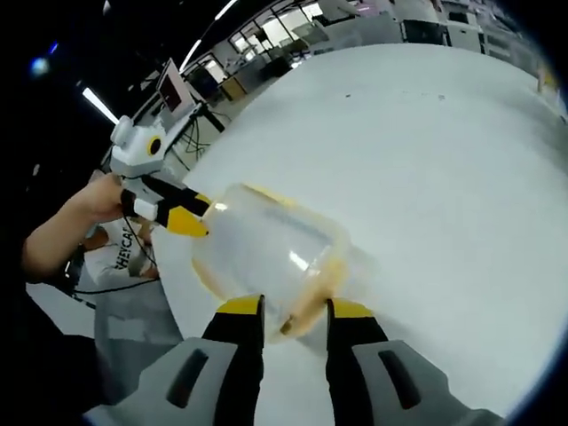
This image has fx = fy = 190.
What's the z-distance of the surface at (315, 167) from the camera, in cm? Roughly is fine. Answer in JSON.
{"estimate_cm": 28}
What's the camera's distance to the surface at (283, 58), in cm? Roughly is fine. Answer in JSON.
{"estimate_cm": 341}
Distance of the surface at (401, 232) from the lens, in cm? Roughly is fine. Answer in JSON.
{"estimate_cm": 17}
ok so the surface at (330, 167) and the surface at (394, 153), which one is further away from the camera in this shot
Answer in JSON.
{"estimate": "surface at (330, 167)"}
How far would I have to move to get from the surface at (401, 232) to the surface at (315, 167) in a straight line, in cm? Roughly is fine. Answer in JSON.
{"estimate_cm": 16}
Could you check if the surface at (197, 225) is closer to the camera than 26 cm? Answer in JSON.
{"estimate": true}
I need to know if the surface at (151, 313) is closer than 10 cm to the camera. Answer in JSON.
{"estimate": false}
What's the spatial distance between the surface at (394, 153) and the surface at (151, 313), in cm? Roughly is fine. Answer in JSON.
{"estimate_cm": 54}
